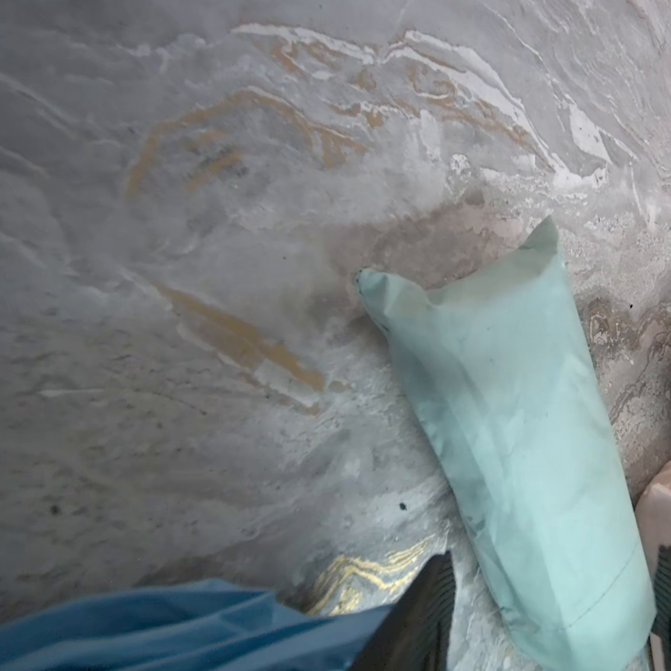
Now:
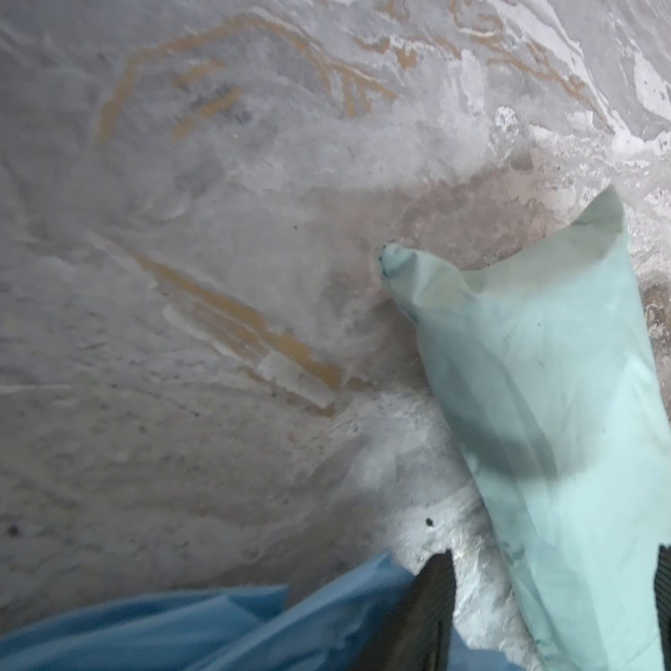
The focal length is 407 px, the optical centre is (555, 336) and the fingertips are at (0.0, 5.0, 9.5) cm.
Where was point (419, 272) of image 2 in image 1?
[389, 291]
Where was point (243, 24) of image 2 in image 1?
[241, 99]
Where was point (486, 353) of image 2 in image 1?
[446, 353]
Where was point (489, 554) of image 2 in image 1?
[457, 535]
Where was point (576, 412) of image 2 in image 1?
[523, 400]
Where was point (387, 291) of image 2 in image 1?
[362, 307]
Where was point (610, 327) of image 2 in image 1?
[548, 329]
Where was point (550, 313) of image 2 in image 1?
[497, 319]
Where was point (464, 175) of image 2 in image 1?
[425, 211]
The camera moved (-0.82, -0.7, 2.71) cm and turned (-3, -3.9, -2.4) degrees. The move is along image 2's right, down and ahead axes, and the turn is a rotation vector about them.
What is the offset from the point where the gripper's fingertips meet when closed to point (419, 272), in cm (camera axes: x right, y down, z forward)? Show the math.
In image 1: (389, 291)
Lens distortion: small
With the camera's turn undone = (389, 291) rotated by (3, 3.9, 2.4) degrees = (422, 264)
Shift in y = 264 − 272 = -8 px, too small to triangulate
Depth ≈ 9.8 cm
Right of the camera = (x − centre x) × depth ÷ focal length = (419 − 555) × 9.8 ÷ 407 = -3.3 cm
Down from the camera = (y − centre y) × depth ÷ focal length = (272 − 336) × 9.8 ÷ 407 = -1.5 cm
From the fingertips = (right, down, depth) − fingertips = (-3.3, -1.5, 9.8) − (0.0, 5.0, 9.5) = (-3.3, -6.5, 0.3) cm
Would closing now pinch that exact spot? no
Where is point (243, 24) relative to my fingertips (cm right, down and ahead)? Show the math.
In image 1: (241, 99)
Lens distortion: small
With the camera's turn undone = (241, 99) rotated by (3, 3.9, 2.4) degrees = (284, 70)
Shift in y = 70 − 24 = 46 px
Pixels from centre = 70 − 336 = -266 px
Depth = (focal length × move down − pixels from centre × move ahead) ÷ shift = (407 × (-0.7) − (-266) × 2.71) ÷ 46 = (-284.9 − (-720.86)) ÷ 46 = 435.96 ÷ 46 = 9.5 cm
Right of the camera ≈ -7.3 cm
Down from the camera ≈ -6.8 cm
From the fingertips = (right, down, depth) − fingertips = (-7.3, -6.8, 9.5) − (0.0, 5.0, 9.5) = (-7.3, -11.8, 0.0) cm
Would closing now pinch that exact spot? no
